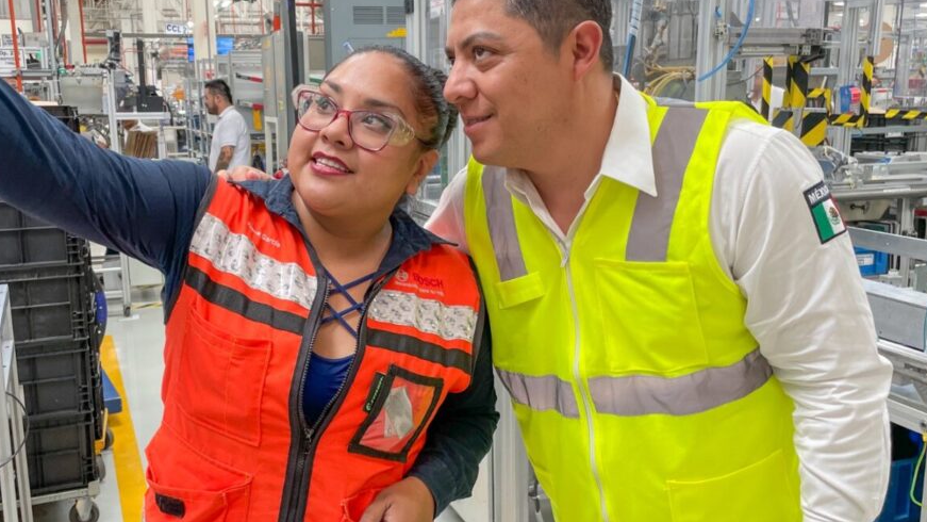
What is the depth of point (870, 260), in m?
3.65
